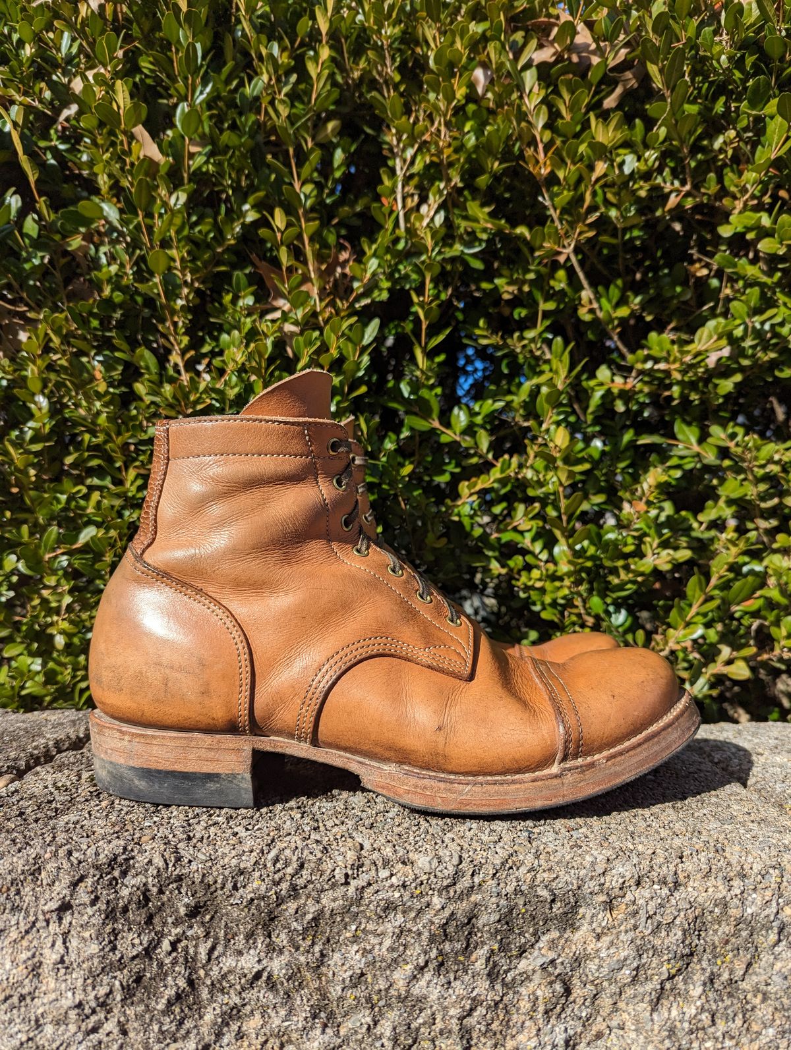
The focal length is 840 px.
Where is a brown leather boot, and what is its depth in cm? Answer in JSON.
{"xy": [333, 645], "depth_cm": 41.4}
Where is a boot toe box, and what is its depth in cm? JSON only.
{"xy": [614, 696], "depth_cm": 42.2}
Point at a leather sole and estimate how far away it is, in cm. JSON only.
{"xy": [405, 786], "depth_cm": 41.0}
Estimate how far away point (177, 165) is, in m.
0.52
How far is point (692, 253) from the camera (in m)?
0.58
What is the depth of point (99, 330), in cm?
55.6
